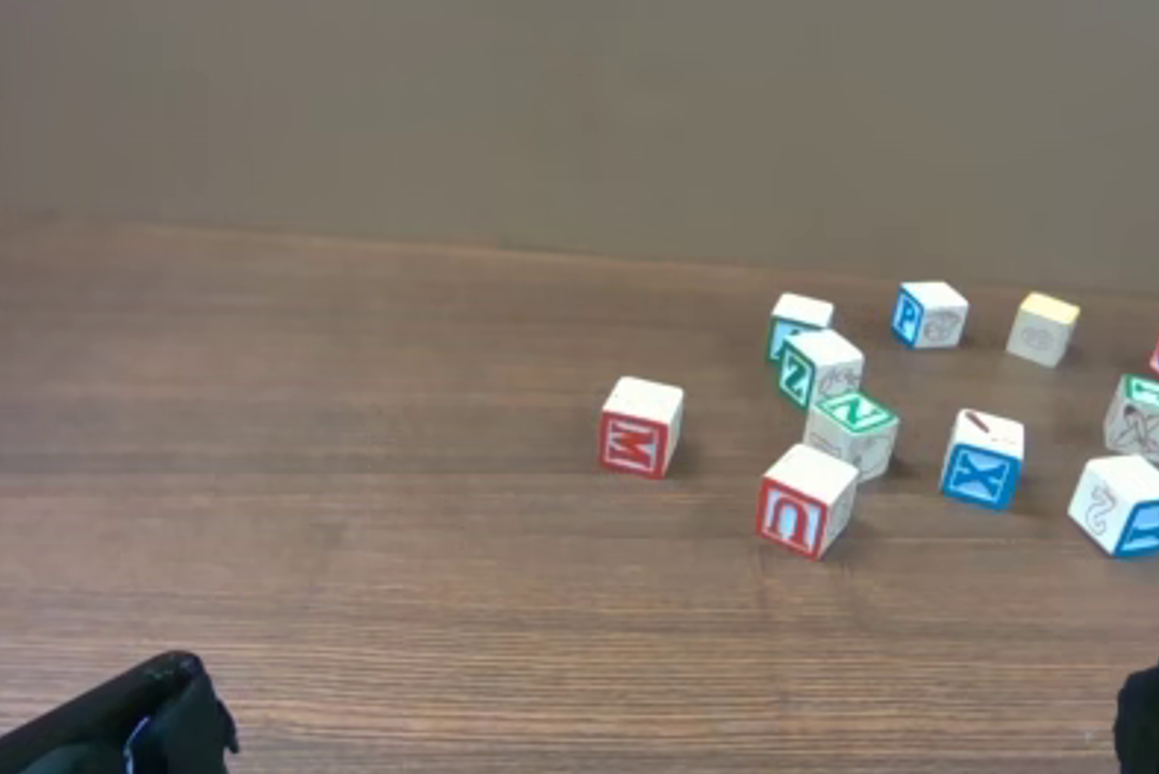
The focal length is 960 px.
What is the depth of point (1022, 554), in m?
0.40
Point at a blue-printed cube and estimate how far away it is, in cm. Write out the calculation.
Pixel: (983, 469)
Edge pixels: (974, 505), (996, 416)
Size in the image = √((996 − 974)² + (505 − 416)²) = 92 px
Actual size ≈ 4.1 cm
Distance = focal length × actual size / size in the image = 960 × 4.1 / 92 = 42.8 cm
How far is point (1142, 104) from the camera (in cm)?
60.1
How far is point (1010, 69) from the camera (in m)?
0.58
